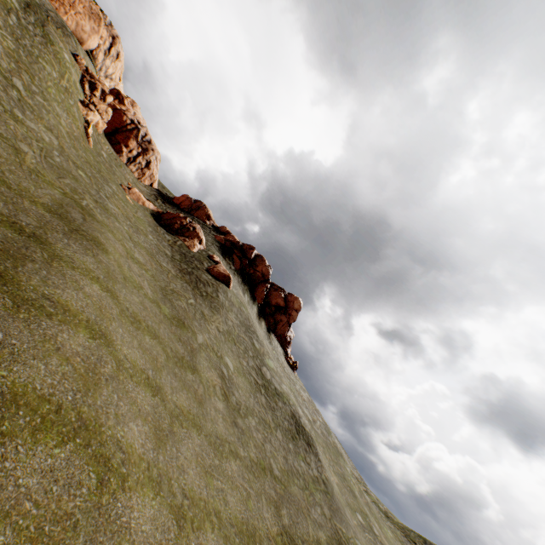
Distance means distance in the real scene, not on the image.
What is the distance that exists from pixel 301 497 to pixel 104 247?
57.5 ft

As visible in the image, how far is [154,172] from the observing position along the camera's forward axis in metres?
39.5

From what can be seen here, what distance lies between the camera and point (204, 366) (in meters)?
15.6

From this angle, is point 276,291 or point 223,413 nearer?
point 223,413

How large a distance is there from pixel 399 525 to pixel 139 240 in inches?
2002

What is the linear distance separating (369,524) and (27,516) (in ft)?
96.4

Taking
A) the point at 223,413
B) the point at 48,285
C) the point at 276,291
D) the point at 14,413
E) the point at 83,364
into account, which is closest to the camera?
the point at 14,413

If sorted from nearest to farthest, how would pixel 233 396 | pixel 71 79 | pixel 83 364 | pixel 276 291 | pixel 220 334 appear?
1. pixel 83 364
2. pixel 233 396
3. pixel 220 334
4. pixel 71 79
5. pixel 276 291

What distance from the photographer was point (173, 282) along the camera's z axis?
20.0 meters

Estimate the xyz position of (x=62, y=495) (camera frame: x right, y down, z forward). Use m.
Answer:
(-3.67, 3.90, 4.77)

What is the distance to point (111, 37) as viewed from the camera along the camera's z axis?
53281 millimetres

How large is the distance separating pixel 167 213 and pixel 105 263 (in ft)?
69.6

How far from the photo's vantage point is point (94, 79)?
2883 cm

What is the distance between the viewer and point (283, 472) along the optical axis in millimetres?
16062

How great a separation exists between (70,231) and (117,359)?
6.58 metres

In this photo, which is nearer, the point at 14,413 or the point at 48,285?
the point at 14,413

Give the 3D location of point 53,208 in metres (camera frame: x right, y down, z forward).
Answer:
(-9.52, -2.79, 11.83)

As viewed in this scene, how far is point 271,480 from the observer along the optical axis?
1442 cm

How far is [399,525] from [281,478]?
3784 centimetres

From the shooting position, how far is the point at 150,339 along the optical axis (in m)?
11.8

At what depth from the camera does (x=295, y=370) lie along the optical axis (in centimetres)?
4356

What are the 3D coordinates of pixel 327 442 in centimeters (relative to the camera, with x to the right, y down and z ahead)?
(643, 1990, 3192)

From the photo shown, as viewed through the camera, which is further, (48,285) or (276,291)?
(276,291)
